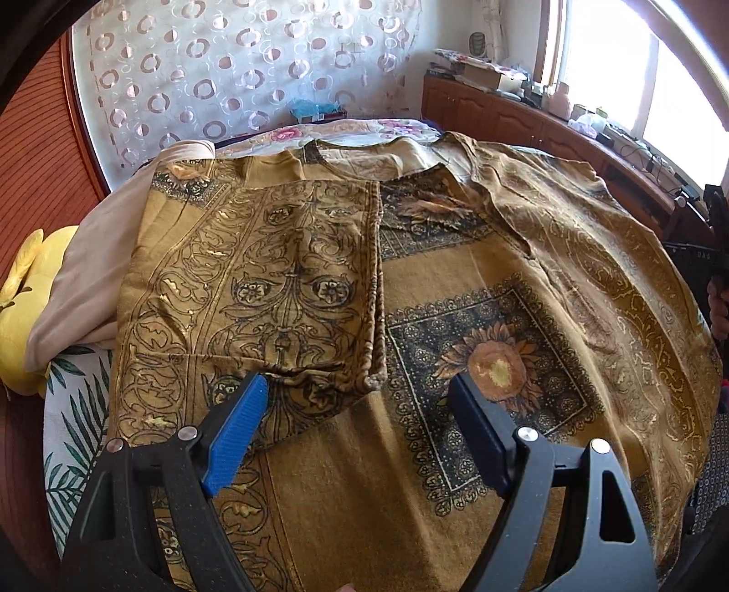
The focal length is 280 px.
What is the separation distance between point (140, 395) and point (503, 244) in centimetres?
21.7

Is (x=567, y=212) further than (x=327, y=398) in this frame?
Yes

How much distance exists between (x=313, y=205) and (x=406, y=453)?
165mm

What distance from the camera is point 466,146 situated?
0.284 m

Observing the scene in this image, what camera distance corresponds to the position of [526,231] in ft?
0.599

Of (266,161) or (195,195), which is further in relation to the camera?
(266,161)

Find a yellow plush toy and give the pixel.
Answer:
(23,309)

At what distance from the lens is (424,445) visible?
0.100 m

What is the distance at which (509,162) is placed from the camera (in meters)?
0.271

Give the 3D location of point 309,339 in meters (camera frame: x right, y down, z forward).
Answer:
(-0.022, 0.015, 0.127)

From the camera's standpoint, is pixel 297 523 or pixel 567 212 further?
pixel 567 212

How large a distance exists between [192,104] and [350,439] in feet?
6.538

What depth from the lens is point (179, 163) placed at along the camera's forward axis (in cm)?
19.1

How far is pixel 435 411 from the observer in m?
0.110

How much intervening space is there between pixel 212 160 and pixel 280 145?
0.916 meters

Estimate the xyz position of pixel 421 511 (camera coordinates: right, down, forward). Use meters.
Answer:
(0.024, 0.077, 0.083)

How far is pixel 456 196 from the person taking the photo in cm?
20.8

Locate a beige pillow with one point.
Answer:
[91,255]

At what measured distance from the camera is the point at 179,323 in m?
0.116
